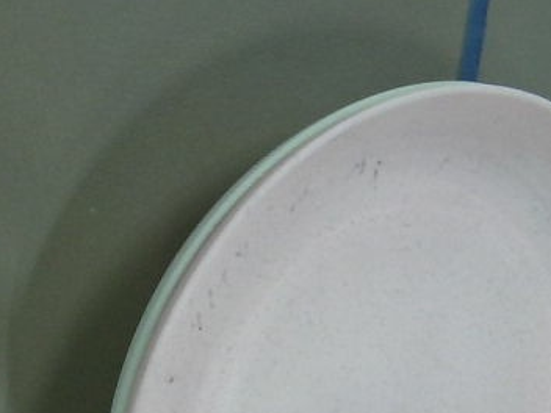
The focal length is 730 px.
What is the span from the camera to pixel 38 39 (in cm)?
20.5

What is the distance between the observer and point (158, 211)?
0.228m

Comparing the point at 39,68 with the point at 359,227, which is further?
the point at 359,227

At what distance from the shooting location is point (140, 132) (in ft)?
0.735

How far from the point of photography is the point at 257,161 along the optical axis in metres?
0.245

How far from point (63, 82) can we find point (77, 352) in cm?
8.3

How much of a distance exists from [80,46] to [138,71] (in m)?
0.019

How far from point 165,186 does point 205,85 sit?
0.115 ft

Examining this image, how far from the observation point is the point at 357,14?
0.263 m

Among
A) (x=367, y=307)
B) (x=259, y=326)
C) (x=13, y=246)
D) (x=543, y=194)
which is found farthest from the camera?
(x=543, y=194)

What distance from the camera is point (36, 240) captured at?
21.0cm

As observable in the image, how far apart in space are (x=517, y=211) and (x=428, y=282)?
0.135 feet

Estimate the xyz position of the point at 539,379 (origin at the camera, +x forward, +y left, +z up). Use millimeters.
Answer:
(291, -101, -67)

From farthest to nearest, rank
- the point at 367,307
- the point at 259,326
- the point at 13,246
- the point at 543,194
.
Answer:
the point at 543,194 > the point at 367,307 > the point at 259,326 > the point at 13,246

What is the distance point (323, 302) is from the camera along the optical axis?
239 millimetres

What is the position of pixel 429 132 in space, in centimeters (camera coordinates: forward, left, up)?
(23.5, -4.7, 2.3)

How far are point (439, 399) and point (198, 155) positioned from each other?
4.91 inches

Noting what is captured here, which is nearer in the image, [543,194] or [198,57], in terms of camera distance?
[198,57]

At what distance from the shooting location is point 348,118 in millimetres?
220

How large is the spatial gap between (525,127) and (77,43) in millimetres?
145

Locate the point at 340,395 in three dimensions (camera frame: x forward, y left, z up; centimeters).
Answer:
(24.6, -2.2, -6.4)

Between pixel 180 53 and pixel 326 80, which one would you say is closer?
pixel 180 53

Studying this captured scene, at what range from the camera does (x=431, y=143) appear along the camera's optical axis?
0.239 m
